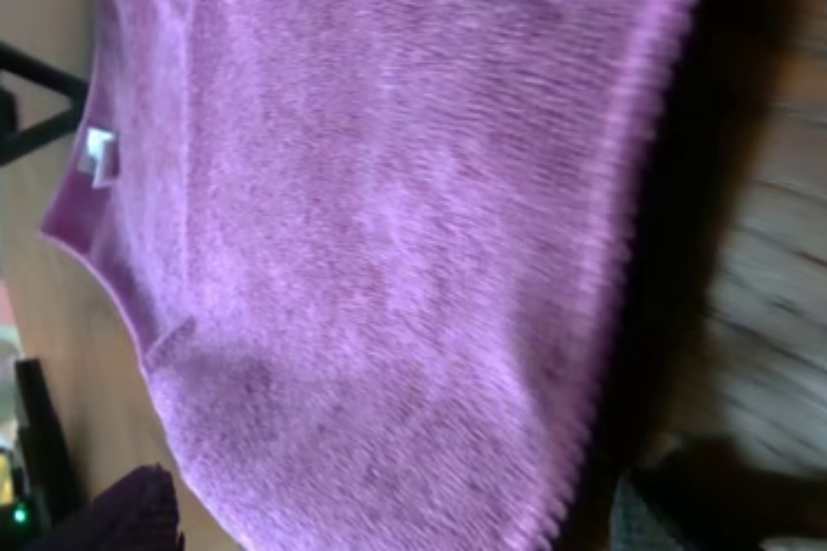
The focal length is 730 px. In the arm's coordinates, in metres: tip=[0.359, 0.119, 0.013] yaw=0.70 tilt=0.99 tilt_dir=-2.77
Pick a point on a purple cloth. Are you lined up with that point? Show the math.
Purple cloth: at (393, 25)
Where the gripper would land, going straight down: (493, 487)
Offset right in the image ≈ -0.038 m
Offset up in the image ≈ 0.070 m
Image right, in the arm's axes = (cos(yaw), sin(yaw)) = (cos(0.70), sin(0.70)) = (0.765, 0.644)
Image up, in the arm's axes = (-sin(yaw), cos(yaw)) = (-0.644, 0.765)
Move = offset right × image right + offset up × image up = -0.038 × (0.765, 0.644) + 0.070 × (-0.644, 0.765) = (-0.074, 0.029) m
New position = tip + move = (0.359, 0.119) + (-0.074, 0.029) = (0.285, 0.148) m
Distance to move = √((-0.074)² + 0.029²) = 0.079 m
Lined up (within 0.02 m)? 0.079 ≥ 0.02, so no
